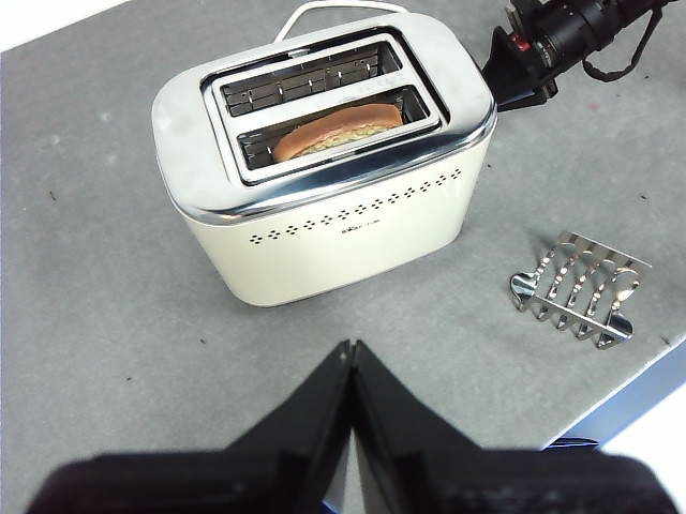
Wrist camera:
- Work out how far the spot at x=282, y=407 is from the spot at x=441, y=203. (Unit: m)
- 0.32 m.
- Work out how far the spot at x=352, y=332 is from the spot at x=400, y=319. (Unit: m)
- 0.05 m.
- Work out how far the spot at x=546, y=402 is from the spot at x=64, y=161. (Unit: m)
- 0.58 m.
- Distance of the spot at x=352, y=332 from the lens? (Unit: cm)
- 47 cm.
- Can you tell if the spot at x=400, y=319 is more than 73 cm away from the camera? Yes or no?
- No.
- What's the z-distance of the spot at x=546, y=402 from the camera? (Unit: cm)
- 43 cm.
